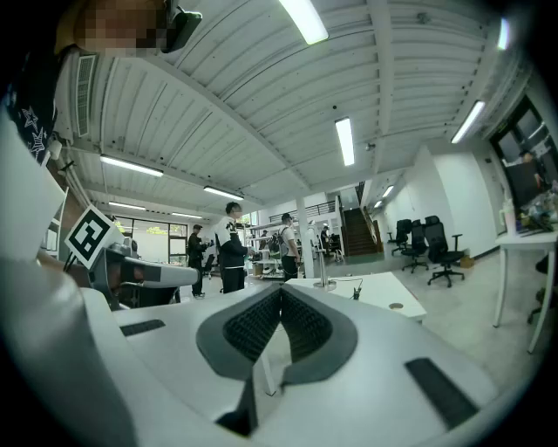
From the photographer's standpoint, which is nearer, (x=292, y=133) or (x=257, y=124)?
(x=257, y=124)

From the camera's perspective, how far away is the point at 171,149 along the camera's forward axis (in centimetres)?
184.5

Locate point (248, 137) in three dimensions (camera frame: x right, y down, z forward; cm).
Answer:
(-51.0, -130.6, 184.0)

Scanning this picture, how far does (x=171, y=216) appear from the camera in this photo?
14.838 ft

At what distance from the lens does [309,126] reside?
188.4cm

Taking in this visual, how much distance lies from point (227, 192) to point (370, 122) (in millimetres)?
3428

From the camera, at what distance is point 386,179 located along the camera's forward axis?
12.316 feet

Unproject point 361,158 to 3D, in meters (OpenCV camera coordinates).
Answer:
(1.996, -1.529, 2.768)

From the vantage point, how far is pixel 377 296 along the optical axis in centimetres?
48.2

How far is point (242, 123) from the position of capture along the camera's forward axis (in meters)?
1.627

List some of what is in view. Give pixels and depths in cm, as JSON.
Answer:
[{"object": "desk lamp", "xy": [323, 261], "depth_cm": 78.9}, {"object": "white table", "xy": [384, 302], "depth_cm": 41.0}]

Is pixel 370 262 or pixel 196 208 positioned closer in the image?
pixel 370 262

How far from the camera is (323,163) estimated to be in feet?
9.716

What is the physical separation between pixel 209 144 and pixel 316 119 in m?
1.863

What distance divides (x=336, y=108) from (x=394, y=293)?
7.606 feet

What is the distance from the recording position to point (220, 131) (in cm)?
178.0

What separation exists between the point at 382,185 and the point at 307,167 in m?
3.377

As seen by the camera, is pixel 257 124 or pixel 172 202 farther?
pixel 172 202
